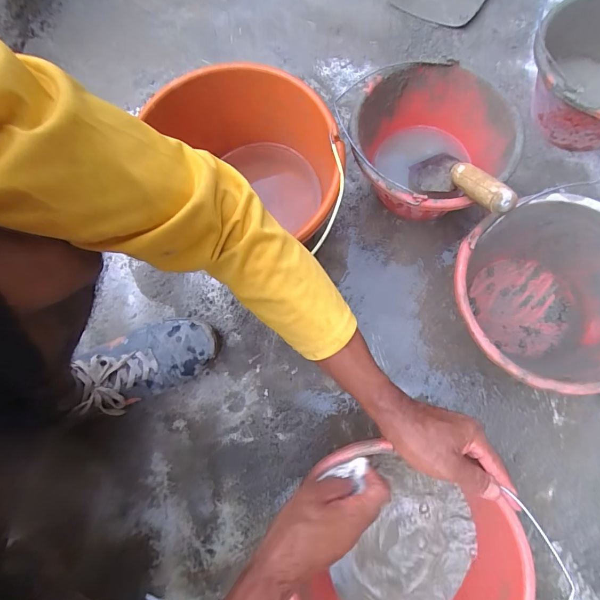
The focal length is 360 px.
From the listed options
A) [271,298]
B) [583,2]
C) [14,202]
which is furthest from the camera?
[583,2]

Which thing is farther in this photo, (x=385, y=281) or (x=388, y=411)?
(x=385, y=281)

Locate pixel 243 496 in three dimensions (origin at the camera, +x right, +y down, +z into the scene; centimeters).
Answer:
(-7.7, 28.2, 58.5)

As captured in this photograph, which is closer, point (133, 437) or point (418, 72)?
point (418, 72)

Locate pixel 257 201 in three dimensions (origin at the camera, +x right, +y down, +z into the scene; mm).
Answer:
(-35, -86, 307)

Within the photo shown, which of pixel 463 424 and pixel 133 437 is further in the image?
pixel 133 437

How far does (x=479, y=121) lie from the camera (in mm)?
540

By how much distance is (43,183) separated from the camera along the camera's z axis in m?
0.19

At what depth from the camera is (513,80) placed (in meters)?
0.63

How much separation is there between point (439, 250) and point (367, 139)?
0.23m

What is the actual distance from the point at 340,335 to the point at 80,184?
23.2cm

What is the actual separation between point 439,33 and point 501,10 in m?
0.17

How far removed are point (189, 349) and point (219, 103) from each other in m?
0.44

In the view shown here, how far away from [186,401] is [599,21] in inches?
35.98

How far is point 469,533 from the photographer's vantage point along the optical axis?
469 mm

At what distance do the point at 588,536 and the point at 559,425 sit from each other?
0.14 meters

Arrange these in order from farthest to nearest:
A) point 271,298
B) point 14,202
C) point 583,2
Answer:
point 583,2
point 271,298
point 14,202

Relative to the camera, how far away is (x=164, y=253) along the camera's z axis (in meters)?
0.28

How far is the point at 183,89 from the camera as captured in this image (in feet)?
2.16

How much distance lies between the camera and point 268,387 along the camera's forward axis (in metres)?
0.59

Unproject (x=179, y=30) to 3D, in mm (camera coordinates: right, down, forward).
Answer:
(-288, -652, 832)

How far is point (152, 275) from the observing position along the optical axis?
665 mm

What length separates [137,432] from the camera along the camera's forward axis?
619mm
